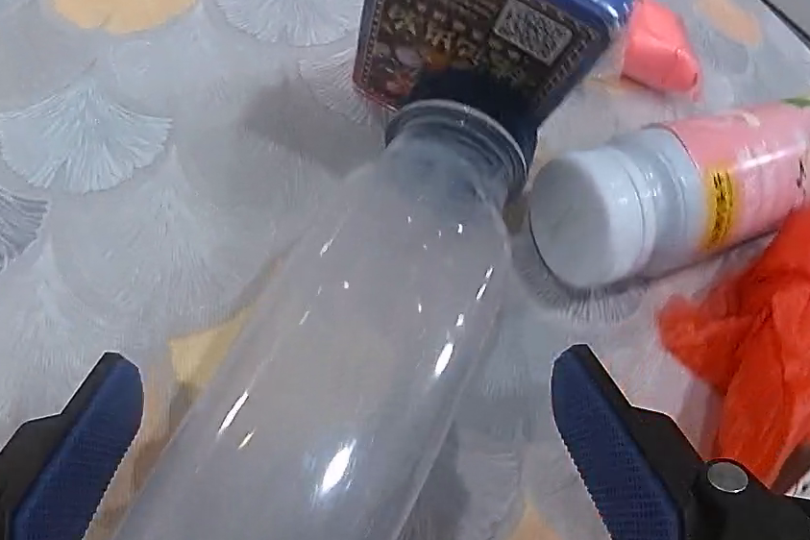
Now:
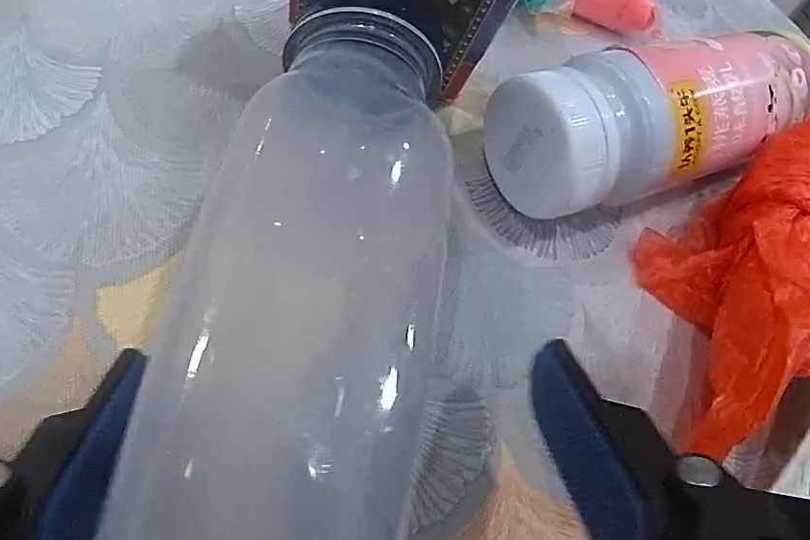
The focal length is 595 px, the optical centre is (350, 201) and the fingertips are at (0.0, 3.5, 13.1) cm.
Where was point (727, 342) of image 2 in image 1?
[738, 409]
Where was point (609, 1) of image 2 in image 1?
[655, 64]
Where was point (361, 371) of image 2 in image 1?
[399, 419]
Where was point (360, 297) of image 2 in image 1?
[410, 359]
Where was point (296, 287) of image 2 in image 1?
[353, 350]
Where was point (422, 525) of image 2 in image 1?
out of view
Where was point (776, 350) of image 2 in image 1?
[781, 422]
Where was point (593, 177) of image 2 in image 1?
[630, 252]
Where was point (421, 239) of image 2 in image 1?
[472, 311]
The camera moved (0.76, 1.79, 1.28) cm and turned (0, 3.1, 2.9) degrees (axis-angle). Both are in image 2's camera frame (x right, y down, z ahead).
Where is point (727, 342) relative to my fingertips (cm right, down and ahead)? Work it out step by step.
In image 1: (738, 409)
Lens distortion: too large to triangulate
Depth by eye ~ 13.9 cm
Right of the camera ~ 10.6 cm
Down from the camera ~ 4.0 cm
From the fingertips = (right, down, depth) - fingertips = (10.6, 4.0, 13.9) - (0.0, 3.5, 13.1) = (10.6, 0.5, 0.8) cm
If I closed now, would that point be between the fingertips? no
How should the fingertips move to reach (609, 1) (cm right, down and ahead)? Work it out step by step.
In image 1: (655, 64)
Lens distortion: too large to triangulate
Depth by eye ~ 22.0 cm
Right of the camera ~ 10.7 cm
Down from the camera ~ -8.3 cm
From the fingertips = (right, down, depth) - fingertips = (10.7, -8.3, 22.0) - (0.0, 3.5, 13.1) = (10.7, -11.8, 8.9) cm
If I closed now, would that point be between the fingertips? no
